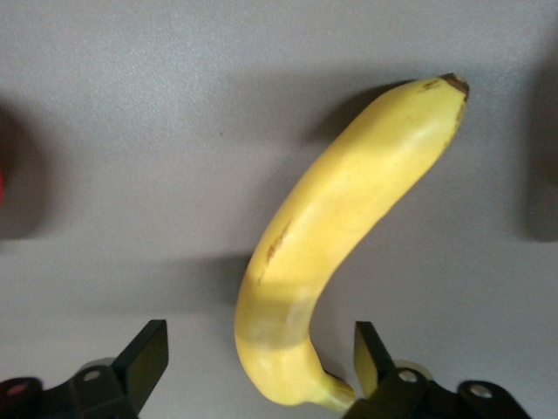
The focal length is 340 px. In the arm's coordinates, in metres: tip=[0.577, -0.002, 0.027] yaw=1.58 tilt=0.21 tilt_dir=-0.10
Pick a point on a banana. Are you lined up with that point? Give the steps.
Banana: at (349, 228)
Where the gripper would land: (260, 341)
Gap right in the image ≈ 0.040 m
Gap up in the image ≈ 0.059 m
Image right, in the arm's axes = (cos(yaw), sin(yaw)) = (cos(1.58), sin(1.58)) = (-0.009, 1.000)
Image up, in the arm's axes = (-sin(yaw), cos(yaw)) = (-1.000, -0.009)
Move = gap right * image right + gap up * image up = 0.040 * (-0.009, 1.000) + 0.059 * (-1.000, -0.009) = (-0.059, 0.039) m
New position = tip + move = (0.577, -0.002) + (-0.059, 0.039) = (0.518, 0.037) m
Length of the move = sqrt((-0.059)^2 + 0.039^2) = 0.071 m
Lined up (within 0.02 m)? 0.071 >= 0.02, so no
